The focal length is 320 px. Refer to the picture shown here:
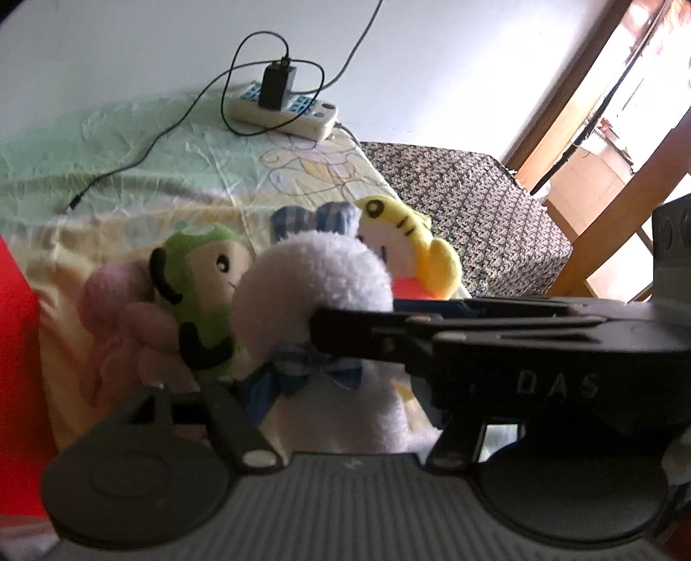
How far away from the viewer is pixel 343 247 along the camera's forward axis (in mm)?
134

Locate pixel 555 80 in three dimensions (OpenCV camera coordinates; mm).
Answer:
(719, -751, 816)

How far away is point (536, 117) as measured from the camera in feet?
3.165

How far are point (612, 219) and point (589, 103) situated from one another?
50.7 cm

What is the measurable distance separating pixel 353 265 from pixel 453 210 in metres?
0.642

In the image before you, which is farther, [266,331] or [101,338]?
[101,338]

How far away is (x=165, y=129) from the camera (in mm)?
363

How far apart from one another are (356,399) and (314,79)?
625mm

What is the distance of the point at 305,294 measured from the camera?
122mm

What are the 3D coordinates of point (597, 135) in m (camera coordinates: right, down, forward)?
(1.379, -0.869, 1.301)

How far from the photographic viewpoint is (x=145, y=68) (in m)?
0.348

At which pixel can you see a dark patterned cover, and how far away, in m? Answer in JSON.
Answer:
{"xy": [466, 207], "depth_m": 0.741}

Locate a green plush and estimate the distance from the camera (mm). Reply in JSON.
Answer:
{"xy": [198, 284], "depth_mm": 185}

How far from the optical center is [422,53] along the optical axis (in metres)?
0.584

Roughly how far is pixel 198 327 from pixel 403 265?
146 mm

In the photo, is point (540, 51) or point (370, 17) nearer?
point (370, 17)

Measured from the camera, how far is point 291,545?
0.120 ft

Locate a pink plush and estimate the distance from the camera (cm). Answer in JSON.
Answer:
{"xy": [125, 319], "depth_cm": 16.4}

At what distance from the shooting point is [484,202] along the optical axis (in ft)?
2.603

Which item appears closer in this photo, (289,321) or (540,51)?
(289,321)
